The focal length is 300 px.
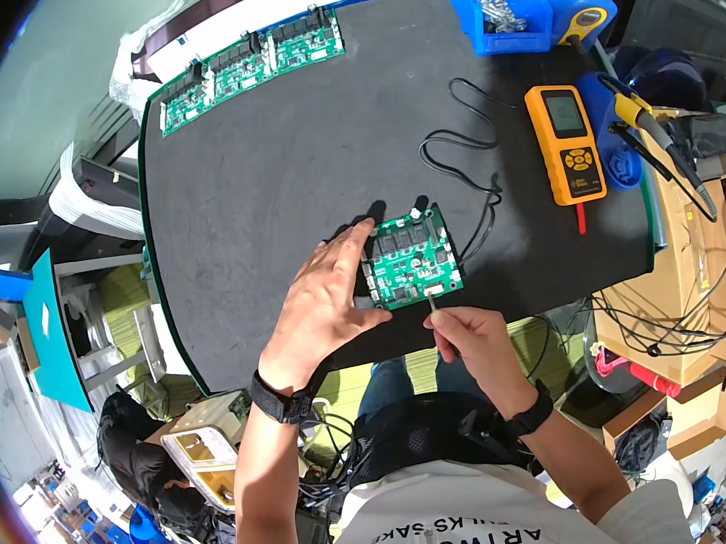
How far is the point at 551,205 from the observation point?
0.961ft

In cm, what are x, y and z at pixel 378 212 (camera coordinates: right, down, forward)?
(1.6, -6.3, 32.1)

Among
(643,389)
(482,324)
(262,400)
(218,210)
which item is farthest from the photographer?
(643,389)

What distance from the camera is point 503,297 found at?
0.32 metres

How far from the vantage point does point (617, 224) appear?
280 millimetres

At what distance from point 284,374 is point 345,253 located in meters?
0.12

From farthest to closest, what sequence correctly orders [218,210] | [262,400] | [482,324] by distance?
1. [218,210]
2. [482,324]
3. [262,400]

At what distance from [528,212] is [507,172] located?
0.169 feet

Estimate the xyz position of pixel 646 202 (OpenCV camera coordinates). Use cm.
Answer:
(38.1, -10.1, 26.9)

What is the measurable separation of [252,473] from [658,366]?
2.416 ft

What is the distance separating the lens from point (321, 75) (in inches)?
12.20

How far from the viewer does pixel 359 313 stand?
0.928 feet

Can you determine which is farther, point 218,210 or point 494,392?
point 218,210

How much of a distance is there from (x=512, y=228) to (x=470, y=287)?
0.274 feet

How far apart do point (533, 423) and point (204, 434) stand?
88.7cm

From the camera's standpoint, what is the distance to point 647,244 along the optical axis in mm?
272

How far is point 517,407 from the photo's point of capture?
0.24 metres

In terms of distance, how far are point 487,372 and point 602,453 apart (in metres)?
0.17

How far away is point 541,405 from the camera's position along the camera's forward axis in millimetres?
239

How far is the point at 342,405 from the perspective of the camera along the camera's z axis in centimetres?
123.0

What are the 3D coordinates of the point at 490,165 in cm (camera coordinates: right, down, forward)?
(13.8, -11.9, 29.8)

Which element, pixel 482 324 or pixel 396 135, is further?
pixel 396 135
